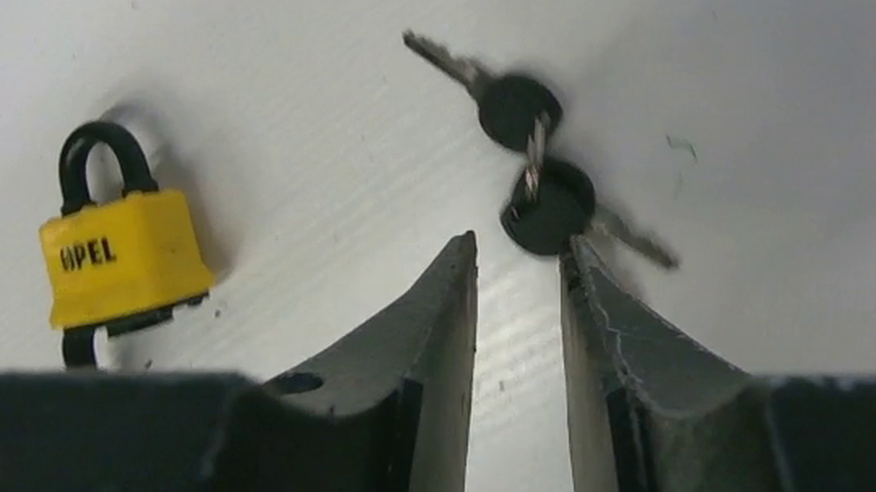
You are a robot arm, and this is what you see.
Q1. Turn this photo upside down. Is the padlock then to the right or left of the gripper?
A1. right

Q2. In the camera image, does the padlock fail to be on the gripper's left?
A2. no

